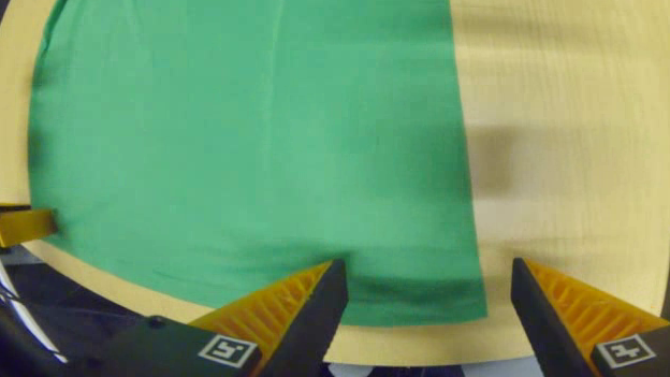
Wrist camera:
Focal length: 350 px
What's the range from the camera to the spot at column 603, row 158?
129 millimetres
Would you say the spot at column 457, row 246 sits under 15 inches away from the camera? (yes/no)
yes
